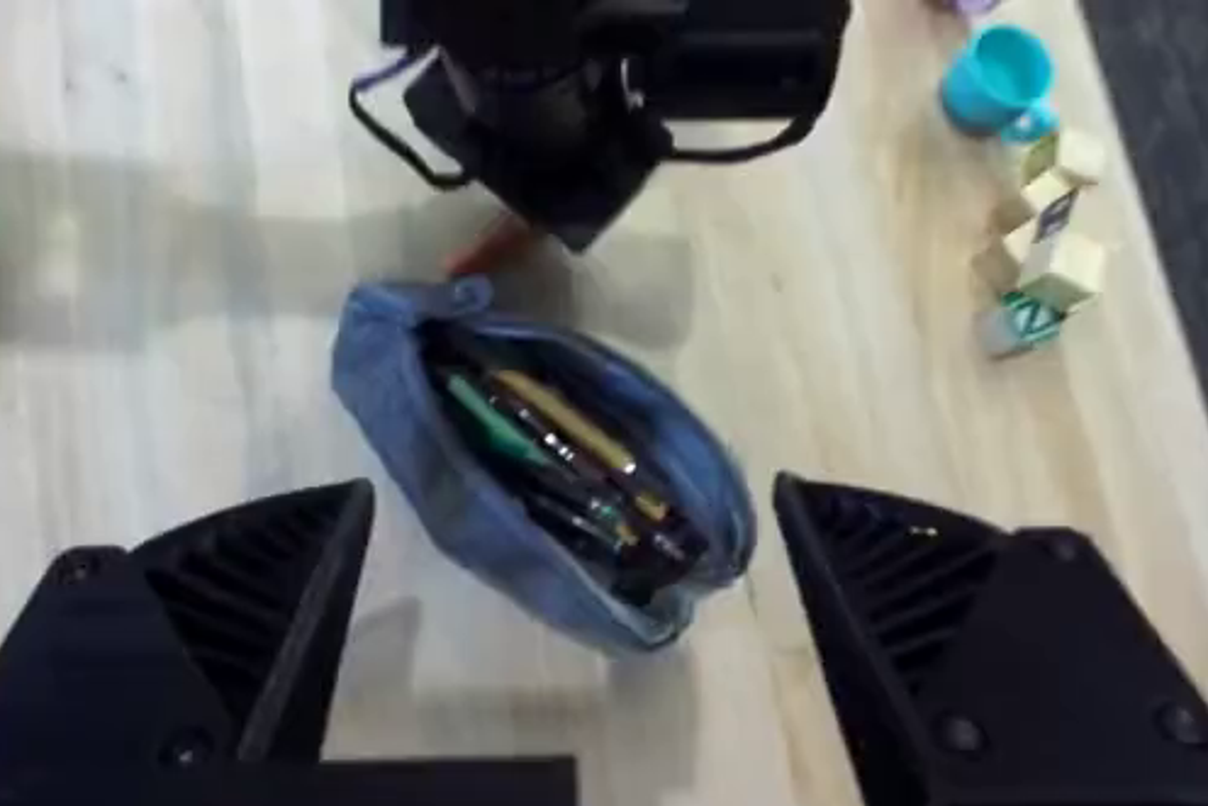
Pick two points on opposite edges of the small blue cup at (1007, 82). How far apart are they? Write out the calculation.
Physical span ≈ 6.2 cm
Opposite edges: (943, 82), (1050, 82)
Span in pixels = 1050 - 943 = 107 px
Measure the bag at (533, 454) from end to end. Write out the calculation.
Physical span ≈ 22.5 cm
Opposite edges: (341, 326), (726, 583)
Span in pixels = √((726 - 341)² + (583 - 326)²) = 463 px
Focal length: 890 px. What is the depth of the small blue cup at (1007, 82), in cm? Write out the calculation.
Distance from the camera = focal length · physical span / span in pixels = 890 · 6.2 / 107 = 51.6 cm
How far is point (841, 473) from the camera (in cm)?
49.9
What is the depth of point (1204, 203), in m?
1.69
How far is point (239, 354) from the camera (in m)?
0.46
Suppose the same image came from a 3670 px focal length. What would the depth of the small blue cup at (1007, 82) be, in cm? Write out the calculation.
Distance from the camera = focal length · physical span / span in pixels = 3670 · 6.2 / 107 = 212.7 cm
